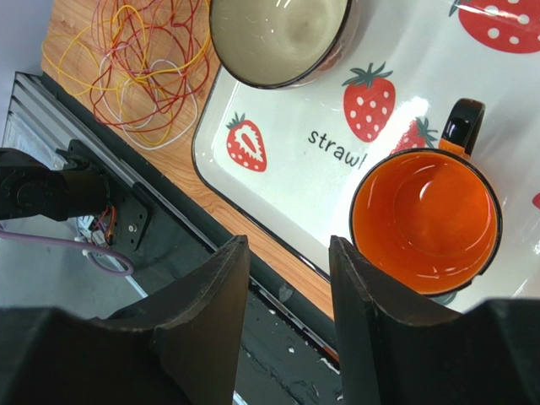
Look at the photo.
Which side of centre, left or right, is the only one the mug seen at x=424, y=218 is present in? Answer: right
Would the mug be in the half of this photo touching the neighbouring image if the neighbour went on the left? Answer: no
